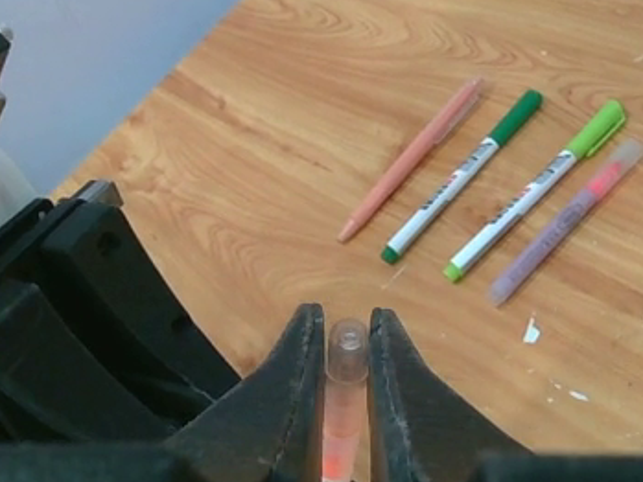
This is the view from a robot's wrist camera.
Q: For this photo, is the point at (x=32, y=203) or the point at (x=150, y=74) closer to the camera?
A: The point at (x=32, y=203) is in front.
Q: I want to know how far the point at (x=150, y=74) is from the point at (x=327, y=159).
A: My estimate is 324 millimetres.
Q: Tell me how far into the scene the point at (x=113, y=168) sits, measured from the camera.
A: That's 656 millimetres.
Q: depth check: the point at (x=385, y=133) beyond the point at (x=109, y=50)? True or false?
A: false
